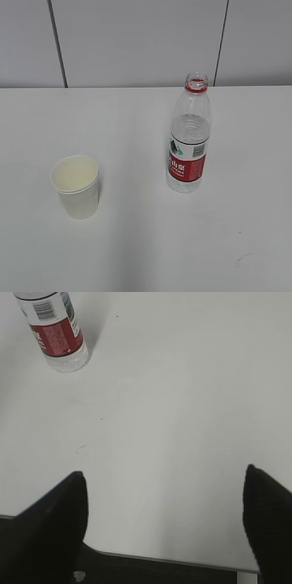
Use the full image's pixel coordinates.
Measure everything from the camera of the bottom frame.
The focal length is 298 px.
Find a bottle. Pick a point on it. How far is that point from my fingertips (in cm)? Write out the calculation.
Where the fingertips would meet: at (165, 489), depth ~ 12.1 cm
Bottle: at (55, 330), depth ~ 38.7 cm
Ahead = object depth - fingertip depth = 38.7 - 12.1 = 26.6 cm
Right of the fingertips ~ -14.4 cm
Down from the fingertips ~ -15.0 cm
Total distance = sqrt(ahead**2 + right**2 + down**2) = sqrt(26.6**2 + (-14.4)**2 + (-15.0)**2) = 33.8 cm
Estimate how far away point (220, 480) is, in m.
0.349
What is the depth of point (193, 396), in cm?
42.1
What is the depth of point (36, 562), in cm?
7.6
